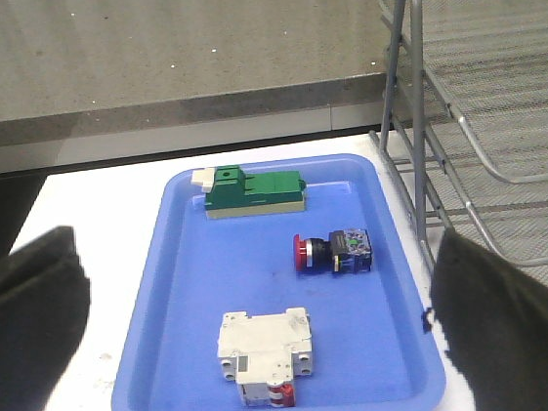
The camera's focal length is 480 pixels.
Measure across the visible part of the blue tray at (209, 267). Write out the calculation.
Physical size: about 25.6 cm
Edge pixels: (141, 283), (413, 283)
Size in pixels = 413 - 141 = 272 px
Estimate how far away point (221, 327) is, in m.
0.407
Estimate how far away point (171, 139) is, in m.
0.683
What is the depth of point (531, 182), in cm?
34.8
